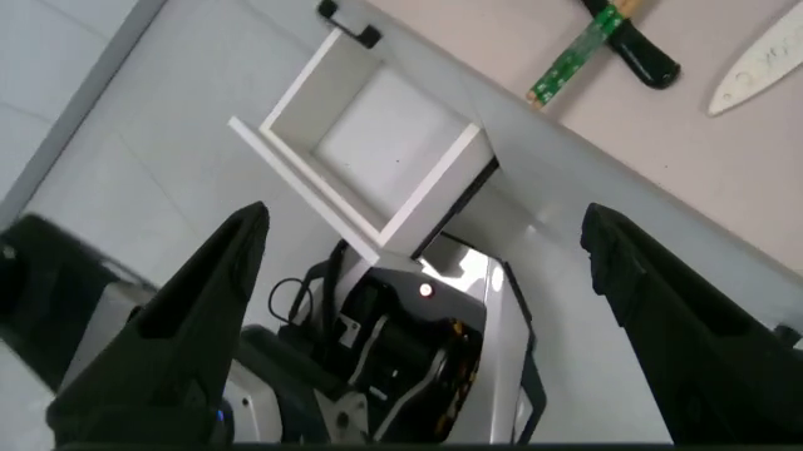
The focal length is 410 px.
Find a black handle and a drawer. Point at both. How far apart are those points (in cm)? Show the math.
Black handle: pixel (656, 69), depth ~ 24.4 cm
Drawer: pixel (378, 152), depth ~ 78.2 cm
Difference in the image plane ~ 20.0 cm
Depth difference = 78.2 - 24.4 = 53.8 cm
Straight-line distance = sqrt(difference in the image plane**2 + depth difference**2) = sqrt(20.0**2 + 53.8**2) = 57.4 cm
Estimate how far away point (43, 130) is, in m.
1.733
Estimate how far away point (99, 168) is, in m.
1.742
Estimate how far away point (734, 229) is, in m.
0.230
